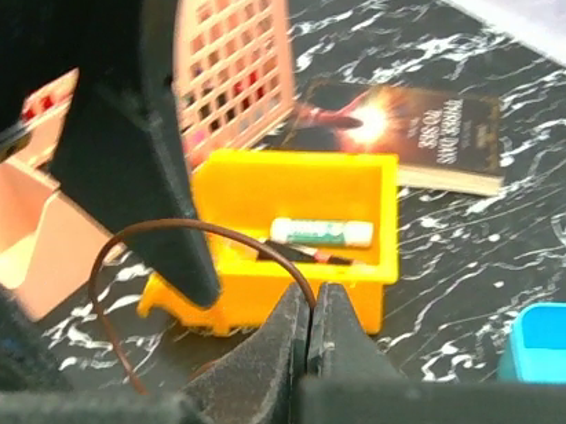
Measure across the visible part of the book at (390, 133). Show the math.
Physical size ≈ 20.4 cm
Endpoints: (290, 121), (499, 148)
Size in pixels = √((499 - 290)² + (148 - 121)²) = 211 px
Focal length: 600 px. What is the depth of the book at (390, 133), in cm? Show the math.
Depth = focal length × physical size / size in pixels = 600 × 20.4 / 211 = 58.0 cm
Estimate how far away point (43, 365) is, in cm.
14.8
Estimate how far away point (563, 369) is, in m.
0.413
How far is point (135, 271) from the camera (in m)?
0.481
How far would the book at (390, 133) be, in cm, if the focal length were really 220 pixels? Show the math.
Depth = focal length × physical size / size in pixels = 220 × 20.4 / 211 = 21.3 cm
